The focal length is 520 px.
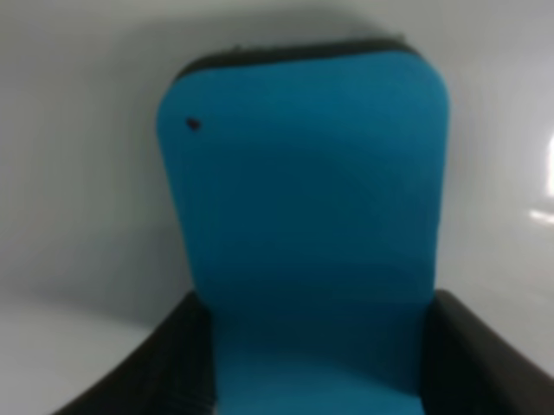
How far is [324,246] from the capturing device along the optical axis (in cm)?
10.3

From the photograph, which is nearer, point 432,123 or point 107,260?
point 432,123

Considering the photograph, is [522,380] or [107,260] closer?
[522,380]

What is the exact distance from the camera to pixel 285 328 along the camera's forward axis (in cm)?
11.0

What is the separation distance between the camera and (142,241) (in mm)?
125

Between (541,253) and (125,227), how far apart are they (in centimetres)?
9.5

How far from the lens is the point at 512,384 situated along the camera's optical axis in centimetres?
7.8

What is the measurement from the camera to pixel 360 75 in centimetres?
9.1

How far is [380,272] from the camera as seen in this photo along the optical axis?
0.104m

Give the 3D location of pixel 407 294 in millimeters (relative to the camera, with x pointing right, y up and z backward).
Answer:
(26, -18, -106)

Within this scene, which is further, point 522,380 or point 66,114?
point 66,114

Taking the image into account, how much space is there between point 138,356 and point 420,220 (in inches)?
2.20

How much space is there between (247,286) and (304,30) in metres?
0.052

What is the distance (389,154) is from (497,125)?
29 mm

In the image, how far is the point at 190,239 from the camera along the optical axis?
10.3 centimetres

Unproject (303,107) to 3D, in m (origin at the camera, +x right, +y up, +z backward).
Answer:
(0.005, 0.017, -0.092)

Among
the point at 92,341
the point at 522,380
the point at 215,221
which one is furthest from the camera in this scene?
the point at 92,341

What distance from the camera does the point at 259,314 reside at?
0.109 meters

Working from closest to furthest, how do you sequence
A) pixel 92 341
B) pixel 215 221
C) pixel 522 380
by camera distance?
pixel 522 380 < pixel 215 221 < pixel 92 341

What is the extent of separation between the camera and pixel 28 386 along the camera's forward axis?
14.3cm

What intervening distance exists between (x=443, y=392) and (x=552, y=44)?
69 mm

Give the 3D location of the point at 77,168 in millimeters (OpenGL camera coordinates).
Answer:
(-44, 8, -117)

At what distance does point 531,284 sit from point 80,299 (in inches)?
4.24
